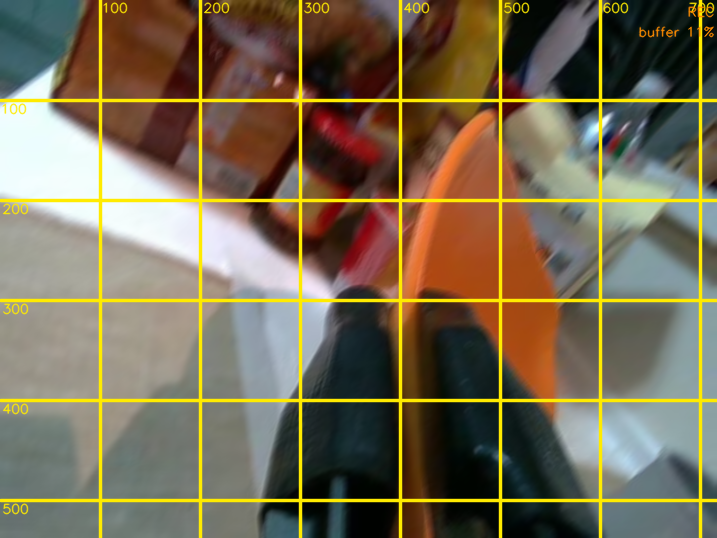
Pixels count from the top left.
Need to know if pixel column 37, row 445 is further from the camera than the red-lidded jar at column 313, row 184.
no

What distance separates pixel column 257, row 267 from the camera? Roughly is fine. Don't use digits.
thirteen inches

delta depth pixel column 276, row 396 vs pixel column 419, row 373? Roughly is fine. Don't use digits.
seven inches

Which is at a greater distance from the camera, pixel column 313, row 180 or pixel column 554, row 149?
pixel column 554, row 149

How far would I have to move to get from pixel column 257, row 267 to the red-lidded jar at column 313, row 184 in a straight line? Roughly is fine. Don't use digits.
three inches

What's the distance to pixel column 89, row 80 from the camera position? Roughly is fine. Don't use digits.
thirteen inches

